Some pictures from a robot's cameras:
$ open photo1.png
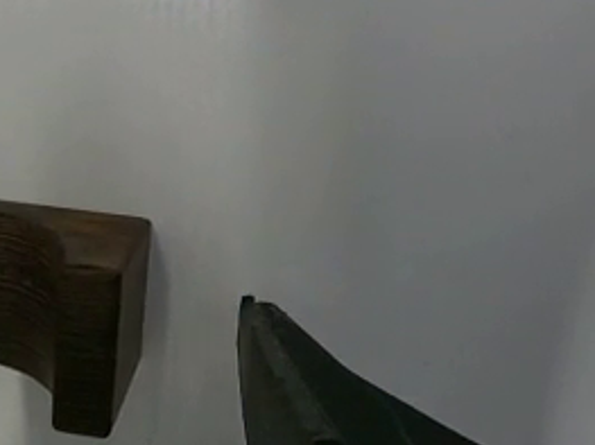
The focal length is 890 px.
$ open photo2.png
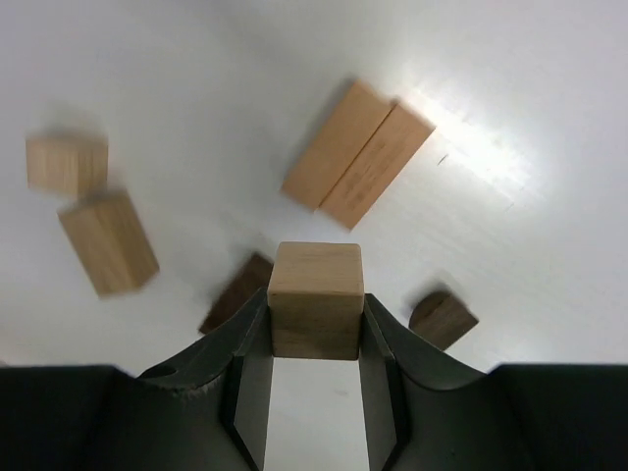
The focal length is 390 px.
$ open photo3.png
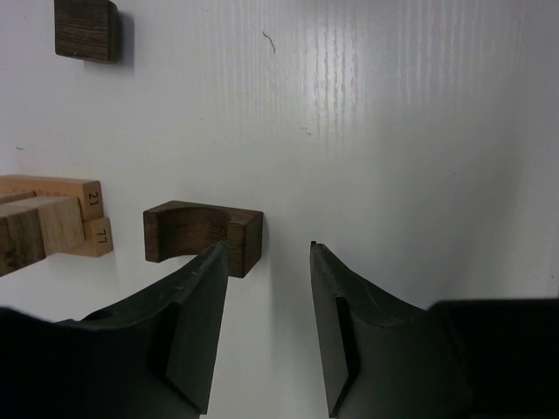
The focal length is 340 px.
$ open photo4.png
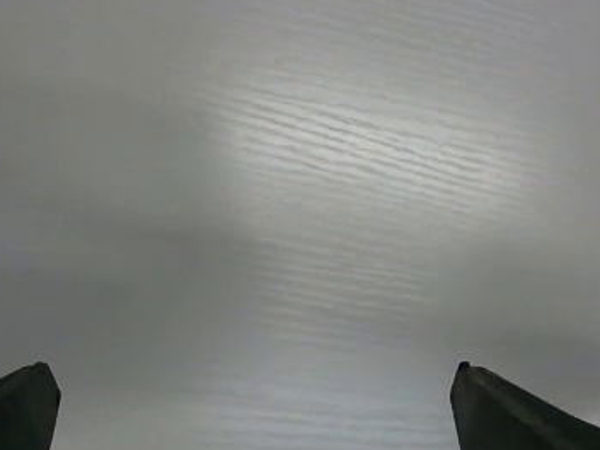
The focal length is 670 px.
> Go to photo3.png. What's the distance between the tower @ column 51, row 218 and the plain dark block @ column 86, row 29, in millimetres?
The Euclidean distance from the tower @ column 51, row 218 to the plain dark block @ column 86, row 29 measures 106 millimetres.
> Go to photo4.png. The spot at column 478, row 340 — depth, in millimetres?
Looking through the camera, the spot at column 478, row 340 is about 260 millimetres away.
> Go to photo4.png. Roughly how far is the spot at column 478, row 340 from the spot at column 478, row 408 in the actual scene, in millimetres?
The distance separating the spot at column 478, row 340 and the spot at column 478, row 408 is roughly 139 millimetres.
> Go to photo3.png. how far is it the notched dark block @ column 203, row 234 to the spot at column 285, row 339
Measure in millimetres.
A string stretched from the notched dark block @ column 203, row 234 to the spot at column 285, row 339 would measure 83 millimetres.
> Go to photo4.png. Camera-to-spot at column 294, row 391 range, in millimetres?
The distance between the camera and the spot at column 294, row 391 comes out to 243 millimetres.
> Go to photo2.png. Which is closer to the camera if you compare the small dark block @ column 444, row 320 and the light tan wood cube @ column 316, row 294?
Of the small dark block @ column 444, row 320 and the light tan wood cube @ column 316, row 294, the shallower in depth is the light tan wood cube.
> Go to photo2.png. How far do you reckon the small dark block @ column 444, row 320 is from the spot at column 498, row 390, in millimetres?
In the real scene, the small dark block @ column 444, row 320 and the spot at column 498, row 390 are separated by 220 millimetres, point to point.
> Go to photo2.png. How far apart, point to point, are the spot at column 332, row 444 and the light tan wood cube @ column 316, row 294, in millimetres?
In the real scene, the spot at column 332, row 444 and the light tan wood cube @ column 316, row 294 are separated by 257 millimetres, point to point.
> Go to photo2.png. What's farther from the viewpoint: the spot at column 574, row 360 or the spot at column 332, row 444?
Of the spot at column 574, row 360 and the spot at column 332, row 444, the one farther from the camera is the spot at column 332, row 444.
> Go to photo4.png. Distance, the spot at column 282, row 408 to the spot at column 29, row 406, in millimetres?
Measured in 3D, the distance from the spot at column 282, row 408 to the spot at column 29, row 406 is 129 millimetres.
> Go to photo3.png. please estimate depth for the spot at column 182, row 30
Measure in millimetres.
The spot at column 182, row 30 sits 185 millimetres from the camera.
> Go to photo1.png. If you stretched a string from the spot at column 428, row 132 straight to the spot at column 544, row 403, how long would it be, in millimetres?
The spot at column 544, row 403 lies at a distance from the spot at column 428, row 132 of about 55 millimetres.
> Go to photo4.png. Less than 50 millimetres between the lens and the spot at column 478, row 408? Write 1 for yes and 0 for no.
0
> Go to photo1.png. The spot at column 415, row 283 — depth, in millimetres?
The camera depth at the spot at column 415, row 283 is 163 millimetres.
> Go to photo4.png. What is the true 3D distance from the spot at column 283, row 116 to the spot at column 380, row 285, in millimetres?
The 3D distance between the spot at column 283, row 116 and the spot at column 380, row 285 comes to 70 millimetres.
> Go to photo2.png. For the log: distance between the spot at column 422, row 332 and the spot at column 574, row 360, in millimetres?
Straight-line distance, the spot at column 422, row 332 to the spot at column 574, row 360: 119 millimetres.
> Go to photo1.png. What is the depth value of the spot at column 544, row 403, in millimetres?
The spot at column 544, row 403 has a depth from the camera of 169 millimetres.
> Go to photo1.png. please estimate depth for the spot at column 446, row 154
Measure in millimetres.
The camera is separated from the spot at column 446, row 154 by 156 millimetres.
